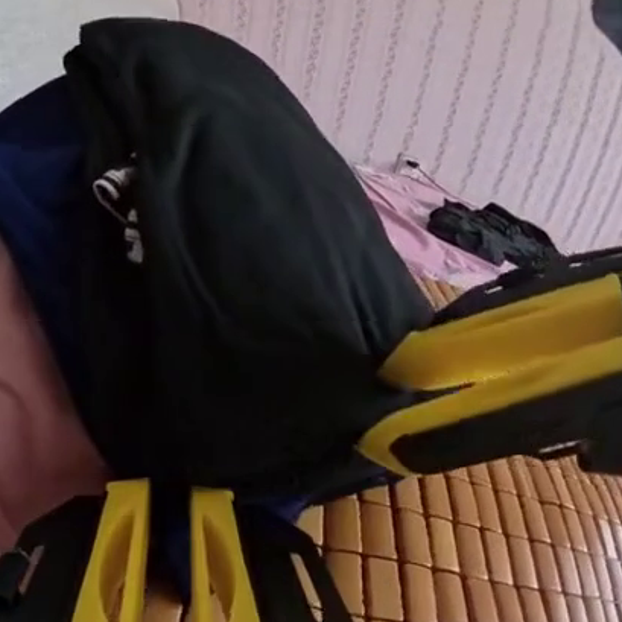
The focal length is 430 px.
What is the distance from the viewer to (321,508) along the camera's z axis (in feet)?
0.831

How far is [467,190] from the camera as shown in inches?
72.21

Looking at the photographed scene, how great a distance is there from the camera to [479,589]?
23.9 centimetres

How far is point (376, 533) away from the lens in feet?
0.826

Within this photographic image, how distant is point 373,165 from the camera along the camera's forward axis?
5.872 ft

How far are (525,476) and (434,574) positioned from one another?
6.62 inches

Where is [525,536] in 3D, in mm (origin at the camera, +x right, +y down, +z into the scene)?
(181, 154, 296)

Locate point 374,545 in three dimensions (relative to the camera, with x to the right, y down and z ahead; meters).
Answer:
(0.047, 0.139, 0.242)

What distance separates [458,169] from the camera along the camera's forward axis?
5.887 feet

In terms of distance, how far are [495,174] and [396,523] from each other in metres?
1.843

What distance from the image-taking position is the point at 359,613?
0.646 ft

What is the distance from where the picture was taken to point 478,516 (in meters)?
0.296

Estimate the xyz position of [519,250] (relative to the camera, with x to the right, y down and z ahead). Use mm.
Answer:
(571, -200, 1178)

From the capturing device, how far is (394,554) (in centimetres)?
24.1
